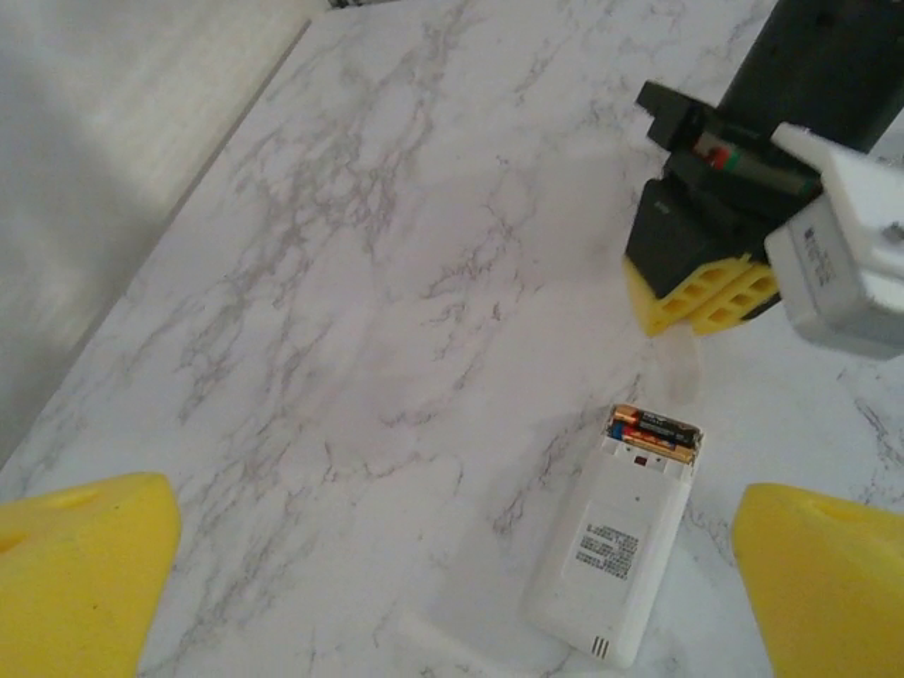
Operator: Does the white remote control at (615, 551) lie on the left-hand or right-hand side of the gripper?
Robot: right
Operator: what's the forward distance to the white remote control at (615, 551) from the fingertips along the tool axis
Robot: about 0.116m
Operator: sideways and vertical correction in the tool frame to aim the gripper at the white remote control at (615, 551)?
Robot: 0.078m right and 0.152m down
